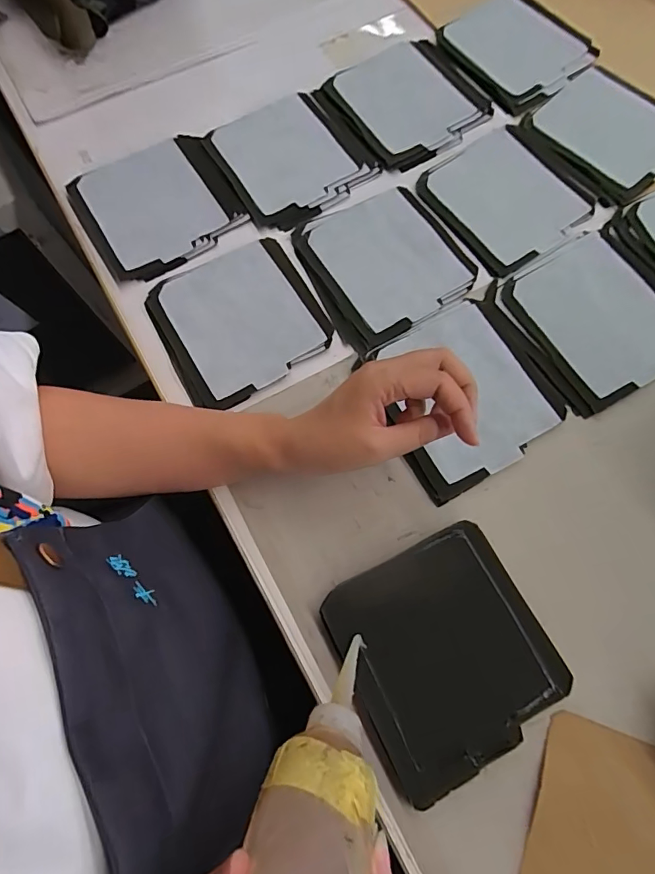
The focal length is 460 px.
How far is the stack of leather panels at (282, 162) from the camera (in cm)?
46.4
